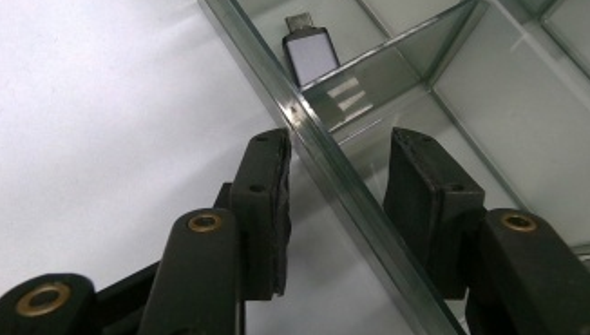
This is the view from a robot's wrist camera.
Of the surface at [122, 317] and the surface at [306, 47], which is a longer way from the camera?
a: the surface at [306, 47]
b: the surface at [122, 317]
a
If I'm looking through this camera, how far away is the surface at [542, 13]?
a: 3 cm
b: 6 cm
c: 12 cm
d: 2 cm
c
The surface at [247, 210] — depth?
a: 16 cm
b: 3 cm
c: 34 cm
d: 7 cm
d
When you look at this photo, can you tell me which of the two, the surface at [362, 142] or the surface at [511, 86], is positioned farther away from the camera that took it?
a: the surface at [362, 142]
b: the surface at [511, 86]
a
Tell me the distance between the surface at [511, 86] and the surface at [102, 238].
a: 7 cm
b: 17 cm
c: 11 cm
c
